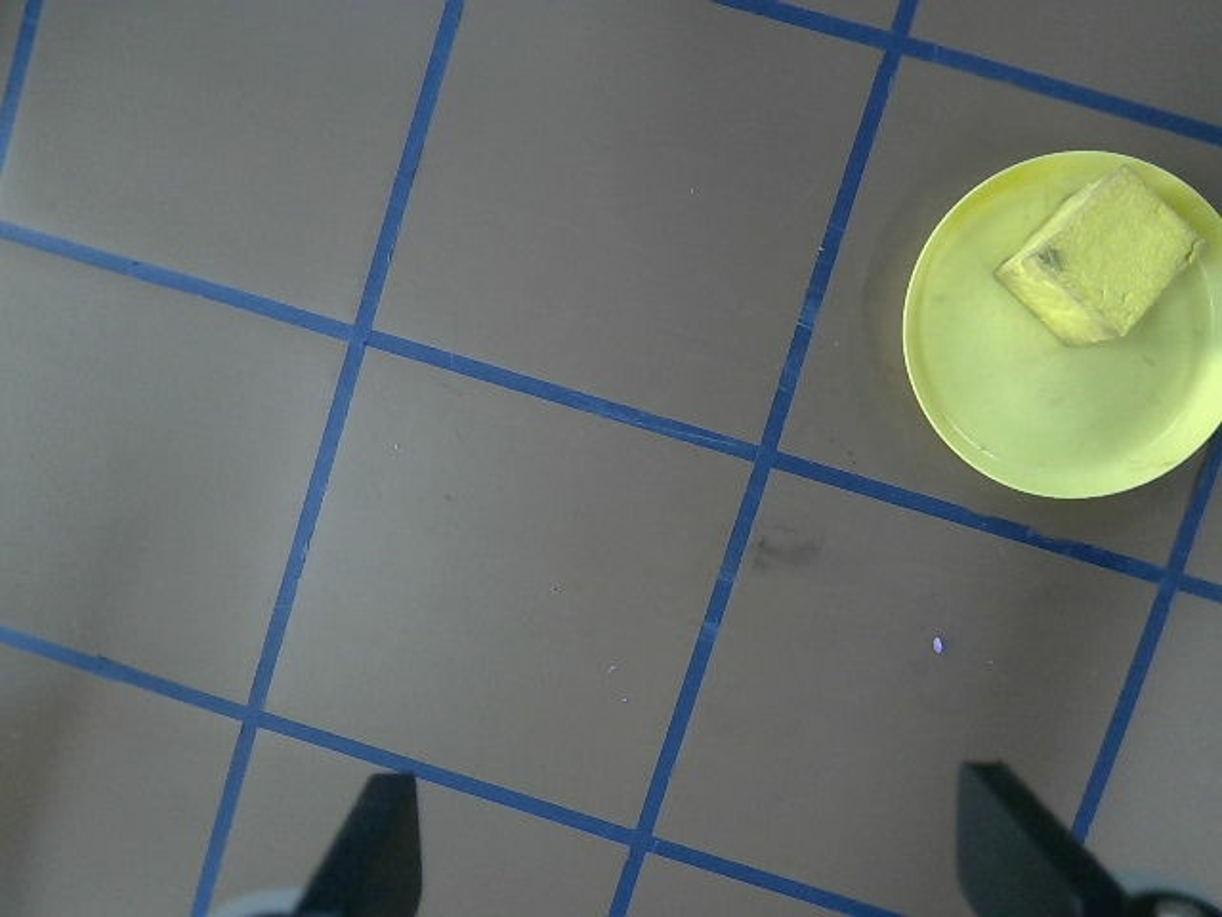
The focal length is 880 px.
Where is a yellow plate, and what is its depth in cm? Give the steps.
Pixel: (1054, 419)
Edges: (1062, 153), (1062, 495)
Size in pixels = 495 - 153 = 342 px
Physical size ≈ 18.4 cm
Distance = focal length × physical size / size in pixels = 880 × 18.4 / 342 = 47.3 cm
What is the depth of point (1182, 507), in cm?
49.9
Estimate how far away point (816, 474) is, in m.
0.509
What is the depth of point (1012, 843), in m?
0.125
